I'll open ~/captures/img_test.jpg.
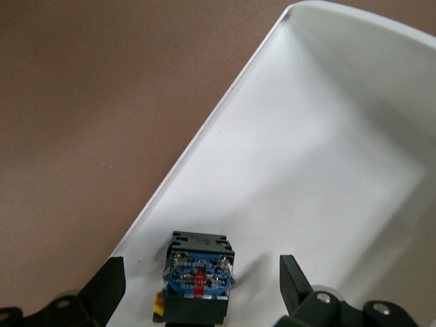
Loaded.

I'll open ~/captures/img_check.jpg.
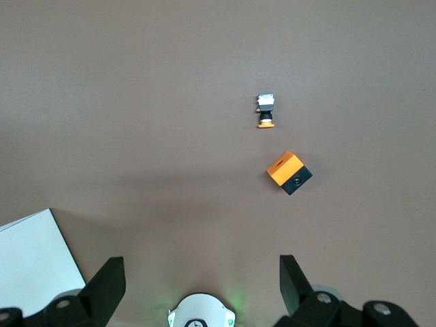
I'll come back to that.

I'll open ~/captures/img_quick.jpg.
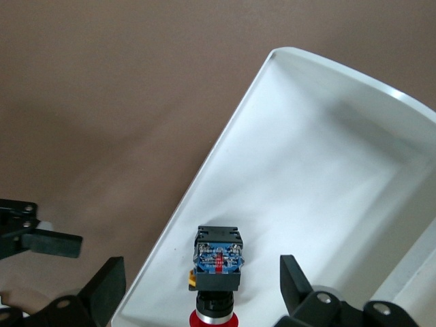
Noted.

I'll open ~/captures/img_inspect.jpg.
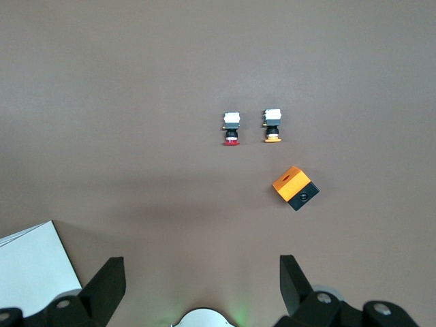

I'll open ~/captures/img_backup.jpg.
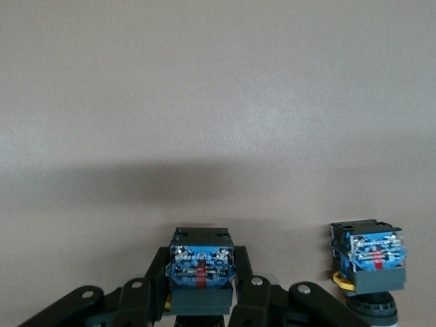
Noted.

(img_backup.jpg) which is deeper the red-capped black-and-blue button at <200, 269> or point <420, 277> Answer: It would be point <420, 277>.
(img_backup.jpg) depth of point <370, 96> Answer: It's roughly 18.1 cm from the lens.
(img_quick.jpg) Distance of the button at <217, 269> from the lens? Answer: Approximately 18.5 cm.
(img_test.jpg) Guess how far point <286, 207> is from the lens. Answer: Roughly 16.5 cm.
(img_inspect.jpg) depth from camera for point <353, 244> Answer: Depth: 68.3 cm.
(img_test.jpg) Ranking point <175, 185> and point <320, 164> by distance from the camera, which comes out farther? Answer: Farther: point <320, 164>
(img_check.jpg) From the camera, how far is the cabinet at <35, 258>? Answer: It's roughly 59.9 cm from the lens.
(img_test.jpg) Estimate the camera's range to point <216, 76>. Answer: That's 29.2 cm.
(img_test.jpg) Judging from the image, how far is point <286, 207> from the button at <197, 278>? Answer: Around 7.0 cm, point to point.
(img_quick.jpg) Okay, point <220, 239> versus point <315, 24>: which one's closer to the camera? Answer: Closer: point <220, 239>
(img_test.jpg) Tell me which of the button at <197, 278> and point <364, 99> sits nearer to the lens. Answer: The button at <197, 278> is closer.
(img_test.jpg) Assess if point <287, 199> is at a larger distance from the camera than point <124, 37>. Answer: no
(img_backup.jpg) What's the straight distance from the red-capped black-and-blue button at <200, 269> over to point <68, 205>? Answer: Looks like 10.5 cm.
